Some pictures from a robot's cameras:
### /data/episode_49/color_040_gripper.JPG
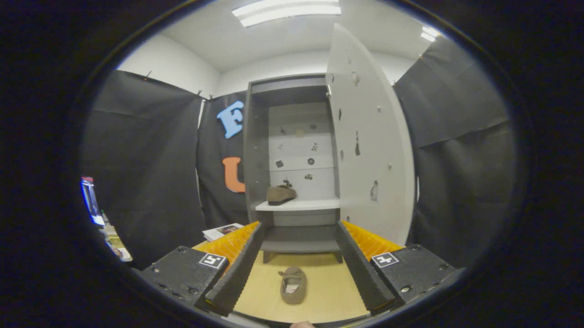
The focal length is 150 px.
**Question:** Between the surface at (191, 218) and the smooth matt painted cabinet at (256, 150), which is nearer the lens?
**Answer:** smooth matt painted cabinet at (256, 150)

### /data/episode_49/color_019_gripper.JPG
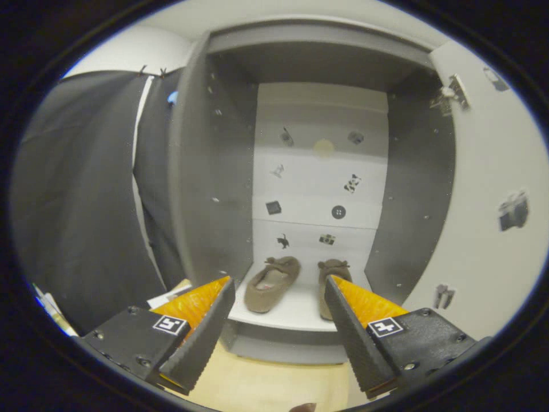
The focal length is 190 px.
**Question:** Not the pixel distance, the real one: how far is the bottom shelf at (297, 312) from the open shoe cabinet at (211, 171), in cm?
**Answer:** 36.5

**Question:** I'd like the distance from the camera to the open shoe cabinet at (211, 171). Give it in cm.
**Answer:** 27.9

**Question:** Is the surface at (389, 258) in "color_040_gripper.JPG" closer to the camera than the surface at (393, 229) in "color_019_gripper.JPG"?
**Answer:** yes

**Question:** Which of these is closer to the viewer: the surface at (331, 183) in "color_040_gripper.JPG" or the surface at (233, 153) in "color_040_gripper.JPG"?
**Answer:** surface at (331, 183) in "color_040_gripper.JPG"

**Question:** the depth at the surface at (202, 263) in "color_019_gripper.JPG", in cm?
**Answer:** 26.4

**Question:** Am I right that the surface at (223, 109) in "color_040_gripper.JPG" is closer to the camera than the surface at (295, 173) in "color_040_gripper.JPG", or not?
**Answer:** no

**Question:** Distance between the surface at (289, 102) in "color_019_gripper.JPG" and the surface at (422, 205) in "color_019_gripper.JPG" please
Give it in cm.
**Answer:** 40.6

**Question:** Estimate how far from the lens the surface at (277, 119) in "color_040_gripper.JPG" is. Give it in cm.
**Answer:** 86.0

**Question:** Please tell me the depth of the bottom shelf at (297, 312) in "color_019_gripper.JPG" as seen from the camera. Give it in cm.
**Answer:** 34.6

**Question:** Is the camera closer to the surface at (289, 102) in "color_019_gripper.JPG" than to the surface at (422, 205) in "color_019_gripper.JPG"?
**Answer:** no

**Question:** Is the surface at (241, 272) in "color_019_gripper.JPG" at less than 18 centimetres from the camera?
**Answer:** no

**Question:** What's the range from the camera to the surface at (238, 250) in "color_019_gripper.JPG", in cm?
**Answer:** 42.0

